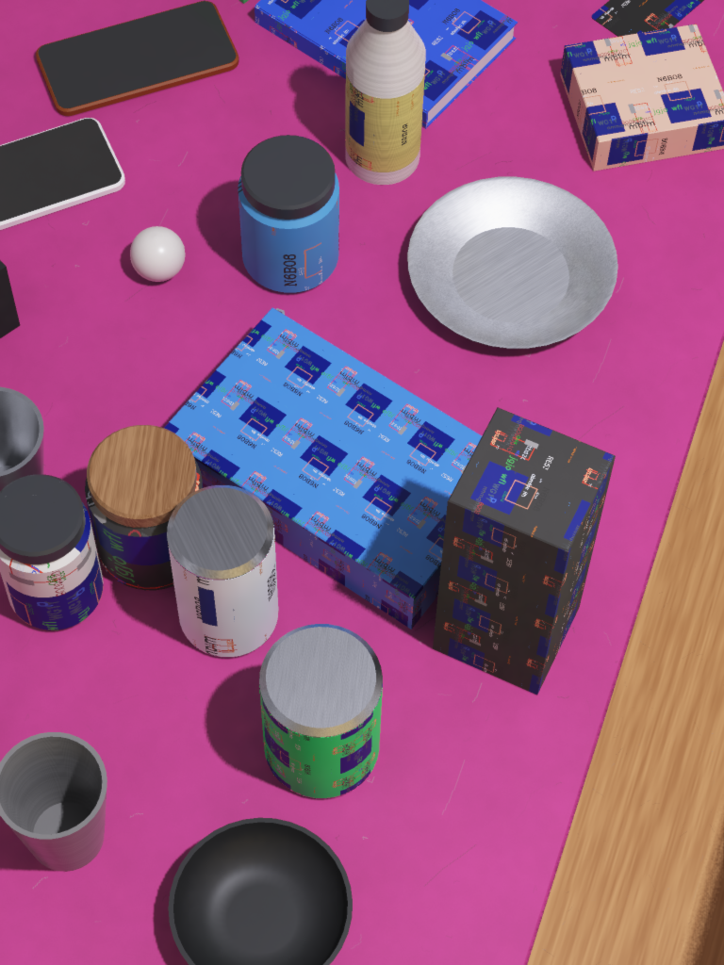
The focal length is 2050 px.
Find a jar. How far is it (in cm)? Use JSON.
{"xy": [48, 552], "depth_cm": 126.5}
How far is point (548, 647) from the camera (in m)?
1.28
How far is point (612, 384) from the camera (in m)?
1.46
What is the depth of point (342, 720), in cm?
120.9
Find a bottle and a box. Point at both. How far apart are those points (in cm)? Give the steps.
Bottle: at (384, 94), depth ≈ 145.2 cm
Box: at (644, 96), depth ≈ 154.2 cm
Offset across the image ≈ 19.7 cm
Depth offset = 154.2 - 145.2 = 9.0 cm
Distance = √(offset across the image² + depth offset²) = √(19.7² + 9.0²) = 21.7 cm
